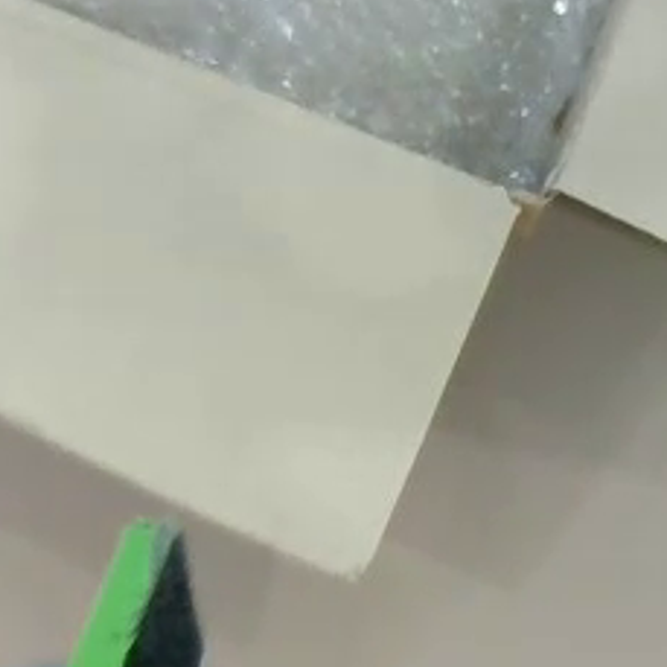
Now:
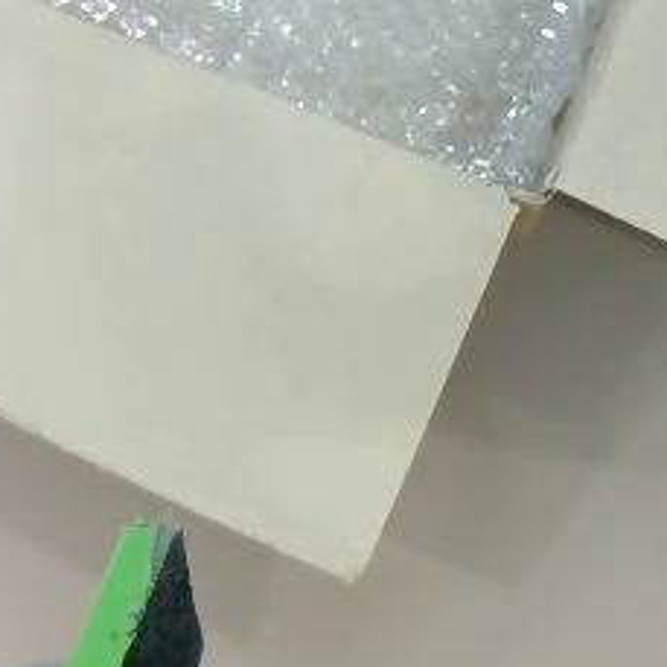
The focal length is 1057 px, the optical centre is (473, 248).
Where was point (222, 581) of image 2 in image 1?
[224, 581]
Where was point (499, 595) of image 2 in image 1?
[500, 596]
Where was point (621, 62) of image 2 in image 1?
[624, 64]
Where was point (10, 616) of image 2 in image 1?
[10, 616]
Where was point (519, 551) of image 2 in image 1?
[520, 552]
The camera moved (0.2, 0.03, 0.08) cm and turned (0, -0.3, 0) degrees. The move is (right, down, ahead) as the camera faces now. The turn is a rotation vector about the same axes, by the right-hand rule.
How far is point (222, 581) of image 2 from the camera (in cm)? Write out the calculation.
In image 1: (224, 581)
Lens distortion: too large to triangulate
Estimated depth ≈ 37.8 cm
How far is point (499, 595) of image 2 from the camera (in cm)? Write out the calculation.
In image 1: (500, 596)
Lens distortion: too large to triangulate
Estimated depth ≈ 37.8 cm
